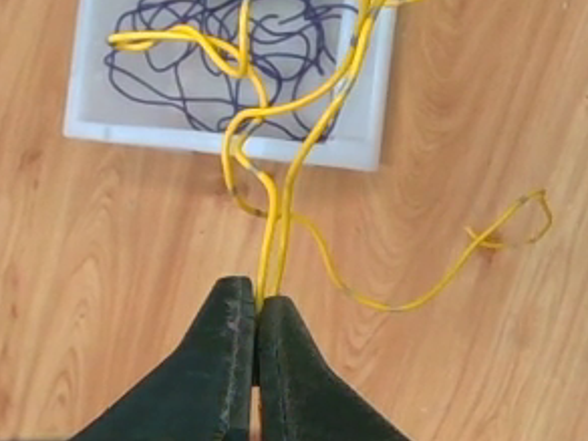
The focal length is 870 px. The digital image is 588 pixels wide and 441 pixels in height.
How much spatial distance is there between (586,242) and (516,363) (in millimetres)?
70

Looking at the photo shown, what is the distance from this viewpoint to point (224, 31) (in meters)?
0.512

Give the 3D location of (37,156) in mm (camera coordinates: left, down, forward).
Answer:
(189, -47, 630)

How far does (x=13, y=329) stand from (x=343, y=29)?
0.338 metres

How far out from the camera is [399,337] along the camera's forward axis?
47.7 cm

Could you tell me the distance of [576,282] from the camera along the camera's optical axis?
43.0 cm

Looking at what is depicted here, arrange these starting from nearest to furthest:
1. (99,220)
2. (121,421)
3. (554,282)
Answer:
1. (121,421)
2. (554,282)
3. (99,220)

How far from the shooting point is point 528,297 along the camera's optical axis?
17.38 inches

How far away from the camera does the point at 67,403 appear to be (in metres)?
0.604

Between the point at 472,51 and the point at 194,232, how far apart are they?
0.677 ft

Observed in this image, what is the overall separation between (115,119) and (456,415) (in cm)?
25.3

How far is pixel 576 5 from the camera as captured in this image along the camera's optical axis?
0.434 metres

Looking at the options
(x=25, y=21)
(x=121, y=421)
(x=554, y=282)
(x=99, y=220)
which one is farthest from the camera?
(x=25, y=21)

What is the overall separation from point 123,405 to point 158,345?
480 mm

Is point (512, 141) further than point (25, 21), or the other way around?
point (25, 21)

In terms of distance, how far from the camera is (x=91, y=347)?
1.949 ft

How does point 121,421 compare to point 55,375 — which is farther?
point 55,375

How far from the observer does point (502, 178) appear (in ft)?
1.478

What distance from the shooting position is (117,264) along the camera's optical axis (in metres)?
0.585

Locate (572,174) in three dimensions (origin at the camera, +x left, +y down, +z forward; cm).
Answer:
(-13.6, -2.3, 43.2)

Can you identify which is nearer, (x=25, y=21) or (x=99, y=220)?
(x=99, y=220)

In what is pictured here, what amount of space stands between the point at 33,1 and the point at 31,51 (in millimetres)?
38

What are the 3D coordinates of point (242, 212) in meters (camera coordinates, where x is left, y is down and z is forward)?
(0.032, -0.005, 0.533)
